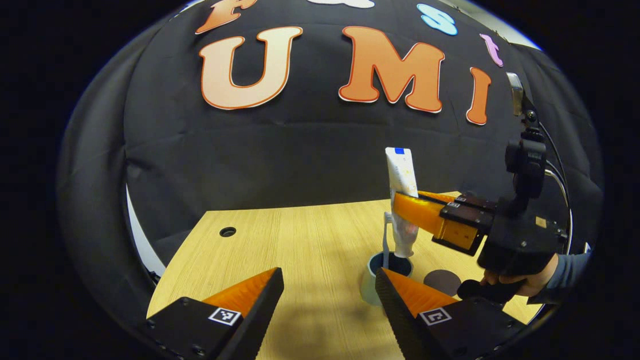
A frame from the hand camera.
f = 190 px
Compute the depth of the table at (283,250) in camera coordinates.
=> approx. 17.5 inches
Is point (356,324) more remote from the camera than the coaster at (442,278)? True or false?
=> false
distance from the table at (283,250) to point (249,166)?
=> approx. 12.9 inches
Does point (436,185) fall at a range of less than 58 inches from the camera? True or false?
=> true
